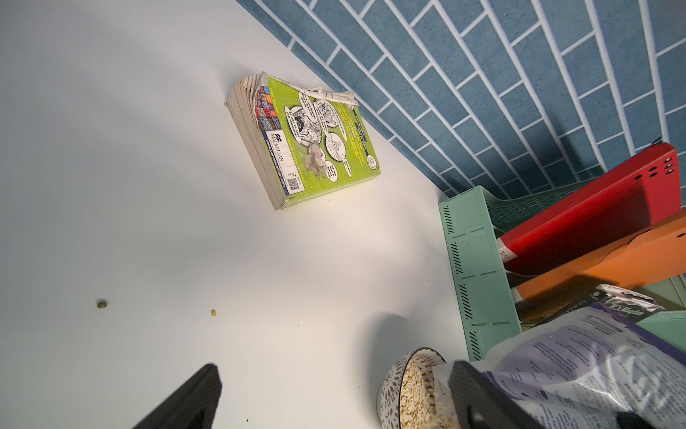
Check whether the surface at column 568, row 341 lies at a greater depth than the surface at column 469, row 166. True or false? false
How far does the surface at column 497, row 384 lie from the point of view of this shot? 22.6 cm
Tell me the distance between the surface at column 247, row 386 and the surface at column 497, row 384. 22.7 cm
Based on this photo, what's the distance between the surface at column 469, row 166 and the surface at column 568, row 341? 38.7 cm
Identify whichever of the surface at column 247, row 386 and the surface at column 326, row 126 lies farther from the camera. the surface at column 326, row 126
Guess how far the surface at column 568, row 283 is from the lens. 35.8 cm
